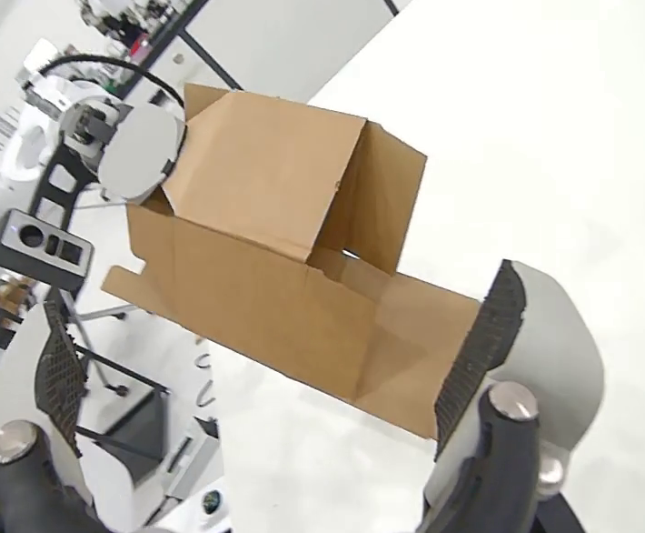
From the camera's point of view, which is nearer: the carton near <282, 246> or point <295, 29>?
A) point <295, 29> B) the carton near <282, 246>
=> B
Is point <151, 387> more remote from the camera than point <523, 214>?
A) No B) Yes
=> B
Pick the farther one: point <334, 13> or point <365, 467>.
A) point <365, 467> B) point <334, 13>
=> B
Tell me the distance between point <295, 29> and the carton near <282, 246>.
A) 16.4 in B) 32.6 in
=> B
Range to point <391, 501>?
A) 7.8 in B) 26.8 in C) 17.8 in D) 11.8 in
=> D
How far off is point <633, 432> from whoever took this picture?
A) 9.4 in B) 14.9 in
=> A
